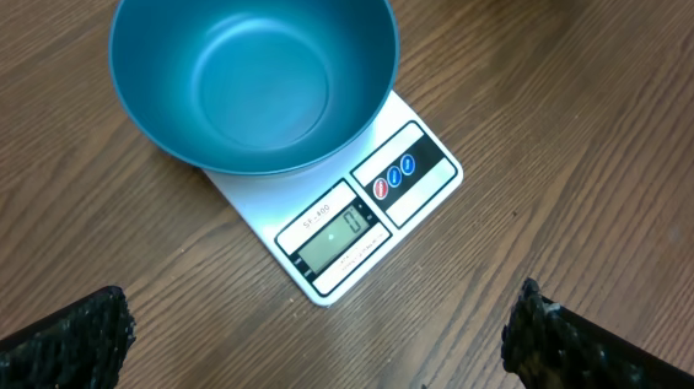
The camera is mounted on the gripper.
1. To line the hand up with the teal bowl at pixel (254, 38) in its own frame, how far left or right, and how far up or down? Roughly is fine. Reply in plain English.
To line the gripper up with the teal bowl at pixel (254, 38) in its own frame, it should move 5 cm left and 3 cm up.
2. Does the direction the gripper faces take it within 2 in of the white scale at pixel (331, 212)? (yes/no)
no
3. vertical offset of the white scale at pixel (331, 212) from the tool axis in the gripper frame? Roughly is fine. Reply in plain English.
The TCP, moving up or down in the gripper frame to center on the white scale at pixel (331, 212), needs to go 8 cm down.
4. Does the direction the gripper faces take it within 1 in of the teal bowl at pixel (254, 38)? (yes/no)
no
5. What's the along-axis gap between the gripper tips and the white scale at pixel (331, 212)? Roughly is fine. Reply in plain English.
The axial distance from the jaws to the white scale at pixel (331, 212) is 17 cm.
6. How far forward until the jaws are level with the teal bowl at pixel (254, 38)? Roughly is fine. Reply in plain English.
The along-axis distance from the fingertips to the teal bowl at pixel (254, 38) works out to 24 cm.
